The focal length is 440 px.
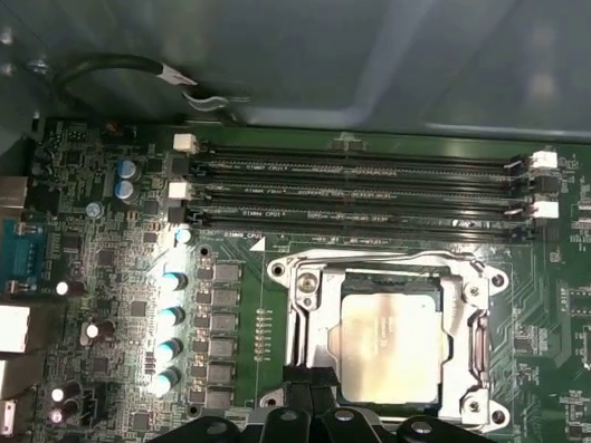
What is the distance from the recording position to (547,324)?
19.4 cm

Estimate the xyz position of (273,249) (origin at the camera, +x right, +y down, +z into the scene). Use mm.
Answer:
(-10, 12, 196)

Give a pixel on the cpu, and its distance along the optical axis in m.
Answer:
[389, 345], 0.183 m

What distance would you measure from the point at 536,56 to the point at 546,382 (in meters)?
0.14

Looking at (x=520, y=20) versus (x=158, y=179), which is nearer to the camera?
(x=520, y=20)

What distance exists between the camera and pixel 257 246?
196mm

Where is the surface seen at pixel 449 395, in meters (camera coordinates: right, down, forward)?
(0.063, 0.071, 0.183)

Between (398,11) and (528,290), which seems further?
(528,290)

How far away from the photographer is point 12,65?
13.9 centimetres

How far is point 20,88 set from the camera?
146mm

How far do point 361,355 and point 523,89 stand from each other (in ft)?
0.39

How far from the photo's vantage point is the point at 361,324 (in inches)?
7.26

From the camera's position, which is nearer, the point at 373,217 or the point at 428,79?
the point at 428,79

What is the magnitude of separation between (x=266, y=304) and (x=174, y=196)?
0.198ft

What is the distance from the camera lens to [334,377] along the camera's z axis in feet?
0.52

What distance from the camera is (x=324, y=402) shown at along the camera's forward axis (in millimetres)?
131

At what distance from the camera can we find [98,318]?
7.50 inches

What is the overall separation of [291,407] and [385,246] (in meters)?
0.09
